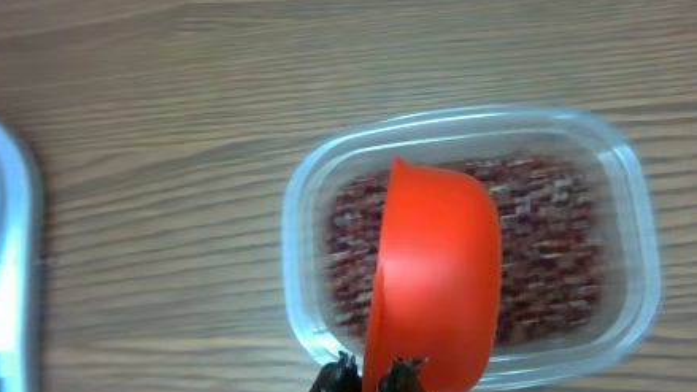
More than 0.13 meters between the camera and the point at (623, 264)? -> yes
